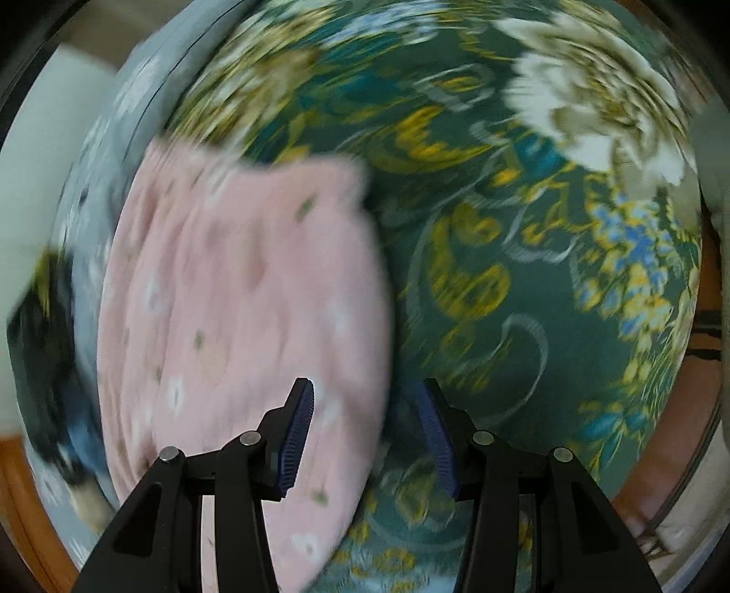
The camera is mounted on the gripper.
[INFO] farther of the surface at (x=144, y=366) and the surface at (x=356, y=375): surface at (x=144, y=366)
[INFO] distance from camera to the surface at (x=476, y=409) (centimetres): 15.1
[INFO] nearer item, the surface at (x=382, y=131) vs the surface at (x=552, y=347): surface at (x=552, y=347)
